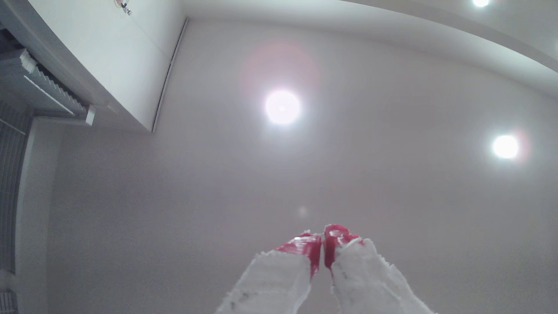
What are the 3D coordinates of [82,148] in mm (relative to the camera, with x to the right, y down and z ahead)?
(-244, -18, 348)

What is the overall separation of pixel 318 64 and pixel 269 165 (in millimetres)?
127

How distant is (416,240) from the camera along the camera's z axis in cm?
34.2

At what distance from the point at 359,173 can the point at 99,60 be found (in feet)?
0.909

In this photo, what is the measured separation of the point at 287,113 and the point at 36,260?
346mm

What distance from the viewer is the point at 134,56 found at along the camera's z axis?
31.4 cm

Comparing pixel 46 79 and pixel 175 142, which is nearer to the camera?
pixel 46 79

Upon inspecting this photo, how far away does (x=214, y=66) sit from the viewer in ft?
1.243

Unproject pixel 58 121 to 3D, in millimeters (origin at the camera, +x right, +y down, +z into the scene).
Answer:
(-259, -47, 311)

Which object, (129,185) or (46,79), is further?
(129,185)

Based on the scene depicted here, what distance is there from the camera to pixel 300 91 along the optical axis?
376 millimetres

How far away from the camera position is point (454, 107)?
1.259 ft

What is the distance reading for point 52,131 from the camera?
1.062 feet

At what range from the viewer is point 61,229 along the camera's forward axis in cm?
32.2

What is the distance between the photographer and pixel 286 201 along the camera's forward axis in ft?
1.136

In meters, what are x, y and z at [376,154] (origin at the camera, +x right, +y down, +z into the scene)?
(0.086, -0.010, 0.363)

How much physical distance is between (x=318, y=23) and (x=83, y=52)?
0.268m

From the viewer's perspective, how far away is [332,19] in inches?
15.13

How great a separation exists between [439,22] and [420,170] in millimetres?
179

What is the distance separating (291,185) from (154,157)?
5.76 inches

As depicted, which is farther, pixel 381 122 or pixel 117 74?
pixel 381 122
